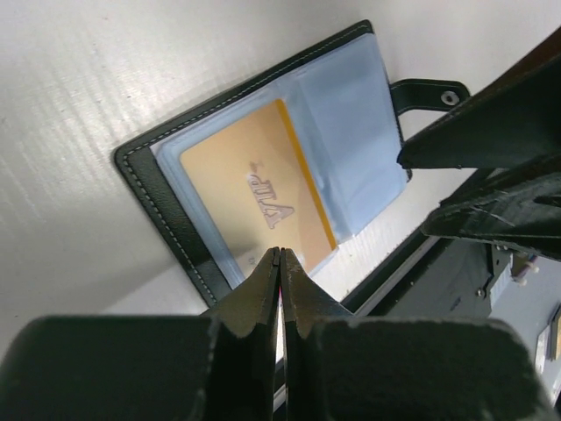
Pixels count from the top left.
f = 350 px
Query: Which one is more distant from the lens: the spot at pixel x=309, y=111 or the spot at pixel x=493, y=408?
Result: spot at pixel x=309, y=111
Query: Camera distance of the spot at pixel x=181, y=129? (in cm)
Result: 13.1
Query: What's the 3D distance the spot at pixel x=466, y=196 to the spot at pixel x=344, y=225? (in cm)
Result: 8.2
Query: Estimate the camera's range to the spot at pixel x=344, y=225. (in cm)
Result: 19.3
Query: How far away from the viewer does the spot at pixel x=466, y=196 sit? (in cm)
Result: 11.7
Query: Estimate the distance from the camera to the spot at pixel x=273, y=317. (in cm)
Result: 8.1
